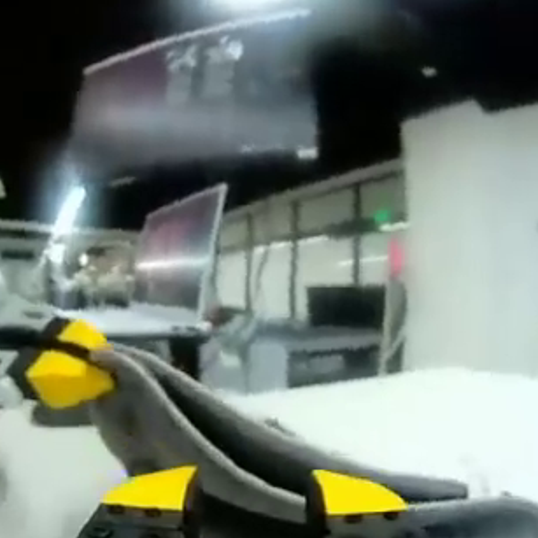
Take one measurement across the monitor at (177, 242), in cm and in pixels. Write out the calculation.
Actual size ≈ 22.0 cm
Edges: (166, 305), (185, 198)
Size in pixels = sqrt((185 - 166)^2 + (305 - 198)^2) = 109 px
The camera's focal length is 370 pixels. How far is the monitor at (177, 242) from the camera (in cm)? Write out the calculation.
Distance = focal length * actual size / size in pixels = 370 * 22.0 / 109 = 74.7 cm
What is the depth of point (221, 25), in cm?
63.9
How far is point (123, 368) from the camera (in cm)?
18.1
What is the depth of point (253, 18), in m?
0.62
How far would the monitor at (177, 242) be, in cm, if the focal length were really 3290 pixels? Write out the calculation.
Distance = focal length * actual size / size in pixels = 3290 * 22.0 / 109 = 664.0 cm
